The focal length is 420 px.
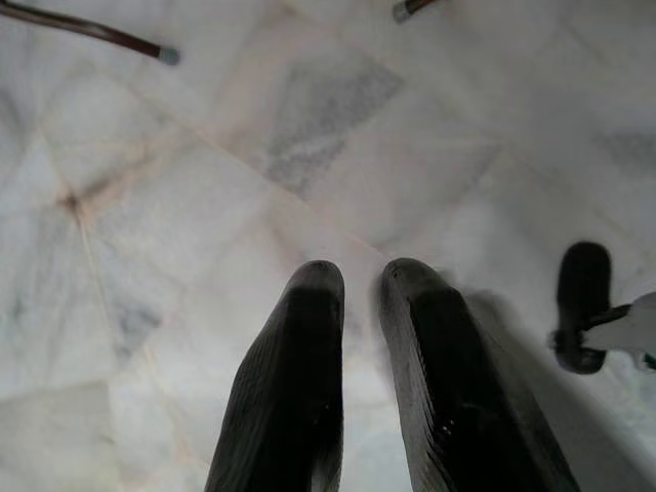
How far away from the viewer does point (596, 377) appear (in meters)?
0.623

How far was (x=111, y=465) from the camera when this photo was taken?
73.9 cm

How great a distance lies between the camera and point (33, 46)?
0.793m

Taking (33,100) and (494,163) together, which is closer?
(494,163)

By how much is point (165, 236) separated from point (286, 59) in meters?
0.358

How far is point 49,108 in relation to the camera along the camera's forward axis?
0.767 metres

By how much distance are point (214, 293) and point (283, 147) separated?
0.271 m

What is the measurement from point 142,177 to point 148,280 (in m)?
0.177

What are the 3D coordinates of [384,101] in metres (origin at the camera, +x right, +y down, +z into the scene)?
(0.086, -0.230, 0.667)

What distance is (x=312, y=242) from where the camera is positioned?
0.684m

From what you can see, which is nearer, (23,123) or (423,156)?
(423,156)

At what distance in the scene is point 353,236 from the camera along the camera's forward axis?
0.676 meters

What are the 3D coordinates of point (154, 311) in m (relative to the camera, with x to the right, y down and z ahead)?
(-0.305, 0.113, 0.717)

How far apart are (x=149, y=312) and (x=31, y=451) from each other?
358mm

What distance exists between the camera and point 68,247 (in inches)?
28.98

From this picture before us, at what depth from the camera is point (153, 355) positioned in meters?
0.719

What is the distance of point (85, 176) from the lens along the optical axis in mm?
735

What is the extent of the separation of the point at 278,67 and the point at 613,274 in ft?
2.024

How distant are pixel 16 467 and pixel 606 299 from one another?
1058 millimetres

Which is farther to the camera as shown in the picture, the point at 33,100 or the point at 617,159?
the point at 33,100

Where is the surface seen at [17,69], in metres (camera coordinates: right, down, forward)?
(-0.598, -0.337, 0.794)
